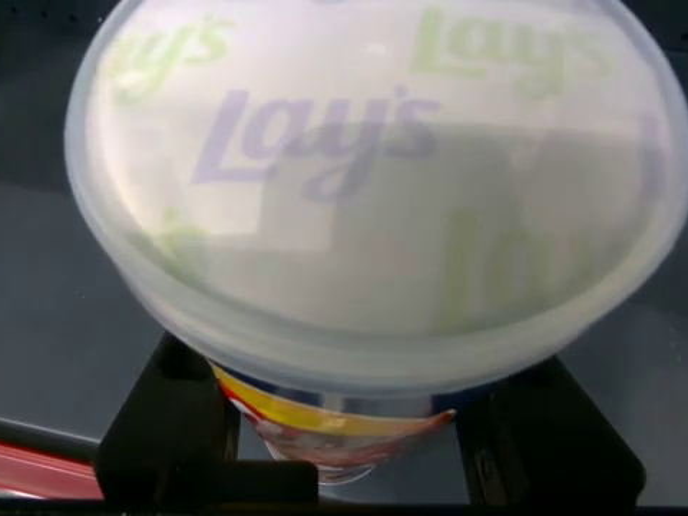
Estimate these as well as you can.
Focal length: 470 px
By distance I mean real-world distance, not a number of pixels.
Input: How far apart, point to point, are pixel [16, 301] and pixel [50, 437]?
Output: I'd say 3.1 in.
Input: What's the depth of pixel [2, 283] in this frame?
Output: It's 9.7 in away.
Input: Estimate how far pixel [628, 384] lies from pixel [43, 407] in the physical scene.
Output: Looks like 11.8 in.
